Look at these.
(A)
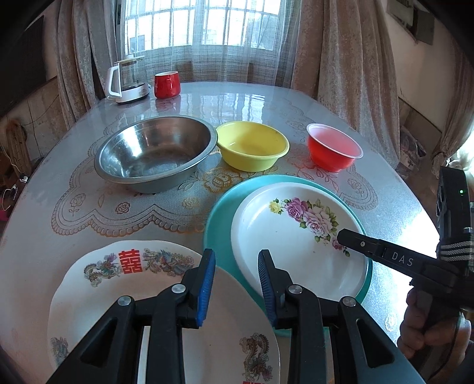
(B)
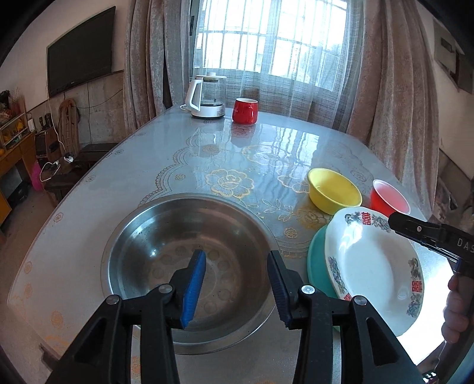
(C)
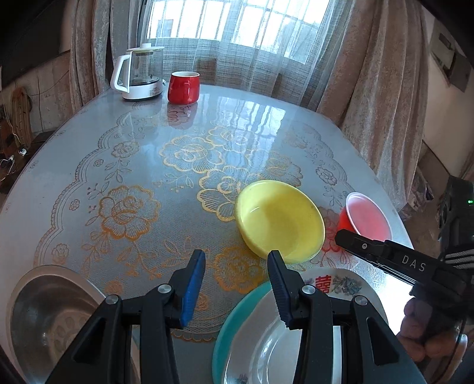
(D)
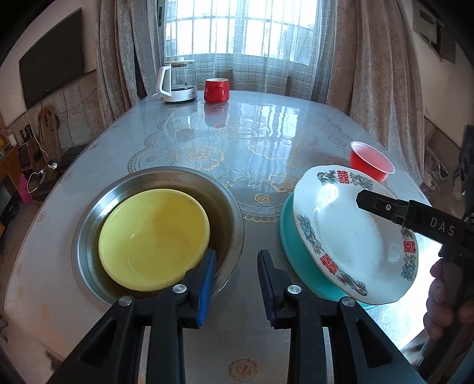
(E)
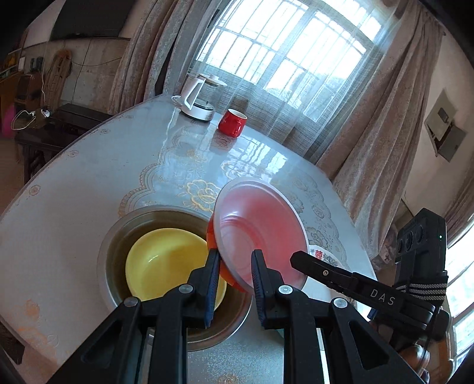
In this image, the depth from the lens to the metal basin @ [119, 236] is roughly 16.8 cm.
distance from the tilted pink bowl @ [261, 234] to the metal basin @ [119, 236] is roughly 15.9 cm
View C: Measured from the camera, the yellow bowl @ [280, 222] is 24.9 cm away.
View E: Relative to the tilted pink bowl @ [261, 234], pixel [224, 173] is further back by 25.3 cm.
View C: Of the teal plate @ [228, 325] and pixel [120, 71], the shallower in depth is the teal plate @ [228, 325].
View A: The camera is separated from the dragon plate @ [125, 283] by 12.7 cm.
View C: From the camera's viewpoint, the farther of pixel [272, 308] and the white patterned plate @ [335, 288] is the white patterned plate @ [335, 288].
